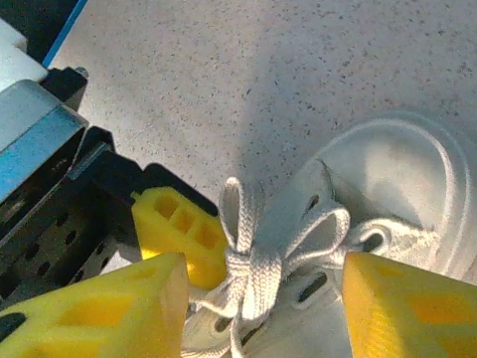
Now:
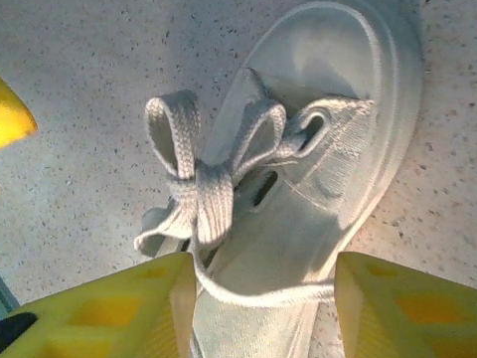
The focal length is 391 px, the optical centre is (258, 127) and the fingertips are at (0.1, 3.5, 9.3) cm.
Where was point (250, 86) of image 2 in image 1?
[319, 179]
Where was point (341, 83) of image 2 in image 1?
[409, 209]
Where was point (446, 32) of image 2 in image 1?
out of view
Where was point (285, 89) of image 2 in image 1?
[353, 195]
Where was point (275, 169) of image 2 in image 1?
[326, 271]
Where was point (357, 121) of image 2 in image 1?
[416, 251]
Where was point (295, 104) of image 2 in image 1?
[359, 215]
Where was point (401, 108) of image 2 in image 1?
[463, 246]
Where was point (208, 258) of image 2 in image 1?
[246, 337]
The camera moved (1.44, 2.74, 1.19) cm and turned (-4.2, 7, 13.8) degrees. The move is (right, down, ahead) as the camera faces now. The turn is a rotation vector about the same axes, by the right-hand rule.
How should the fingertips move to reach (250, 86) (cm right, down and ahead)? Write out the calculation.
Same point in image 1: (319, 179)
Lens distortion: small
Corrected for the turn = (319, 179) rotated by (4.2, -7, -13.8) degrees = (278, 140)
Disparity in y = 140 - 86 = 54 px
Pixels from centre = 140 - 127 = 13 px
Depth = (focal length * move down - pixels from centre * move ahead) / disparity = (391 * 2.74 - 13 * 1.19) / 54 = (1071.34 - 15.47) / 54 = 1055.87 / 54 = 19.6 cm
Right of the camera = (x - centre x) * depth / focal length = (250 - 258) * 19.6 / 391 = -0.4 cm
Down from the camera = (y - centre y) * depth / focal length = (86 - 127) * 19.6 / 391 = -2.1 cm
Offset = (right, down, depth) - fingertips = (-0.4, -2.1, 19.6) - (0.1, 3.5, 9.3) = (-0.5, -5.6, 10.3) cm
Between the fingers? no
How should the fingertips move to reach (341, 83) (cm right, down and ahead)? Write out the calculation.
Same point in image 1: (409, 209)
Lens distortion: small
Corrected for the turn = (409, 209) rotated by (4.2, -7, -13.8) degrees = (367, 146)
Disparity in y = 146 - 83 = 63 px
Pixels from centre = 146 - 127 = 19 px
Depth = (focal length * move down - pixels from centre * move ahead) / disparity = (391 * 2.74 - 19 * 1.19) / 63 = (1071.34 - 22.61) / 63 = 1048.73 / 63 = 16.6 cm
Right of the camera = (x - centre x) * depth / focal length = (341 - 258) * 16.6 / 391 = 3.5 cm
Down from the camera = (y - centre y) * depth / focal length = (83 - 127) * 16.6 / 391 = -1.9 cm
Offset = (right, down, depth) - fingertips = (3.5, -1.9, 16.6) - (0.1, 3.5, 9.3) = (3.4, -5.4, 7.3) cm
Between the fingers? no
